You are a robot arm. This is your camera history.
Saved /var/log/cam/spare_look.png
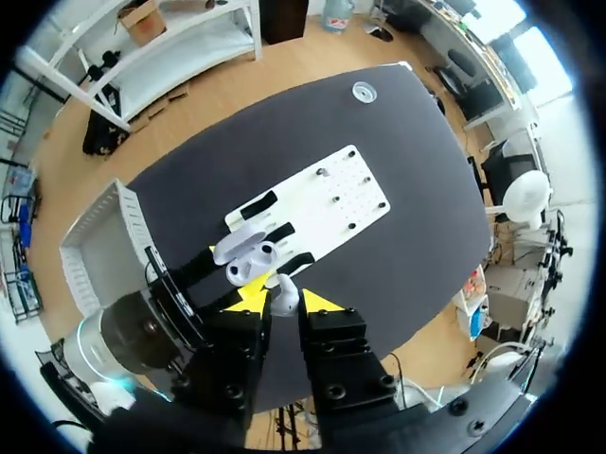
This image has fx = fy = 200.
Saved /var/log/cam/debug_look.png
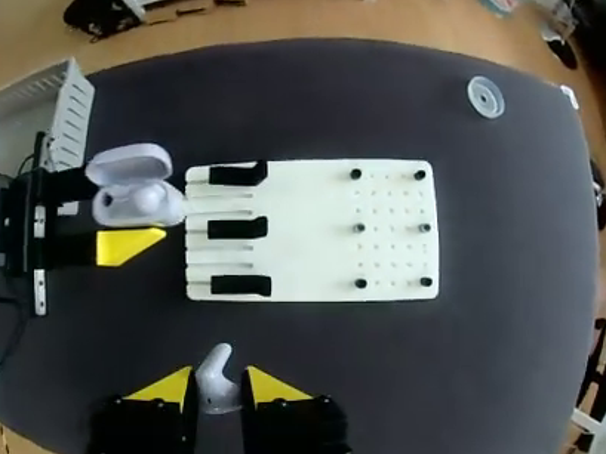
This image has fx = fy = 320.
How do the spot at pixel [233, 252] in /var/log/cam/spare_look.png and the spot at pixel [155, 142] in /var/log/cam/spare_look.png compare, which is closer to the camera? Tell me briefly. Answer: Pretty sure it's the spot at pixel [233, 252] in /var/log/cam/spare_look.png.
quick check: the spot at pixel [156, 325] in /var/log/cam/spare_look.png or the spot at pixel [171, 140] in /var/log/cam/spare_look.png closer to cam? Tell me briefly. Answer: The spot at pixel [156, 325] in /var/log/cam/spare_look.png, by the look of it.
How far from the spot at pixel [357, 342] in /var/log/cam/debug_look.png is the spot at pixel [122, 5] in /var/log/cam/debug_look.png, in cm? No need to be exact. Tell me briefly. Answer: Close to 172 cm.
